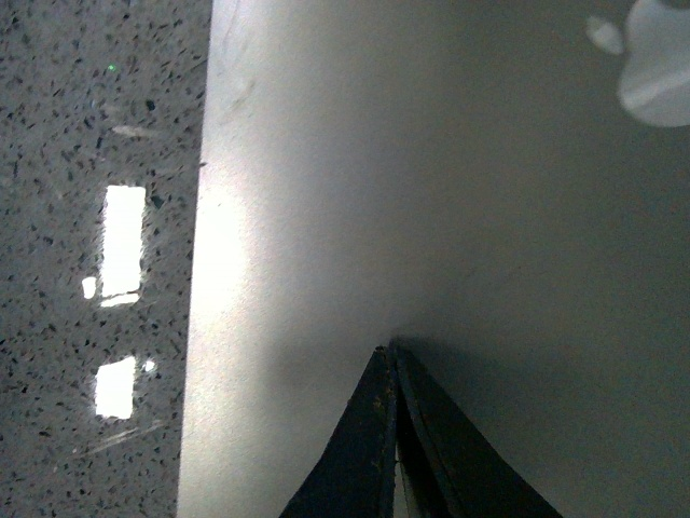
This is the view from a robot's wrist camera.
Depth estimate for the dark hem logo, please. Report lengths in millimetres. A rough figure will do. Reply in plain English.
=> I don't see a dark hem logo.
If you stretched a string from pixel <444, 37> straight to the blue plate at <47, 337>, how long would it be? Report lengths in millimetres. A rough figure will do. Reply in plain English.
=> I don't see the blue plate anywhere in the frame.
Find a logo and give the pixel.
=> <658, 55>
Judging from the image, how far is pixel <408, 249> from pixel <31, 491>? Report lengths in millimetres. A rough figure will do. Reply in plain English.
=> My estimate is 122 mm.
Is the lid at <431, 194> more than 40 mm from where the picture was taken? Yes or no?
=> yes
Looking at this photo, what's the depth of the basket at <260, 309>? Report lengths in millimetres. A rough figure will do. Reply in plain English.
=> I'd need a view that shows the basket, and this one doesn't.
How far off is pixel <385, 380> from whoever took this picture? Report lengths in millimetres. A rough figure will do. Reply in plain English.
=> About 83 mm.
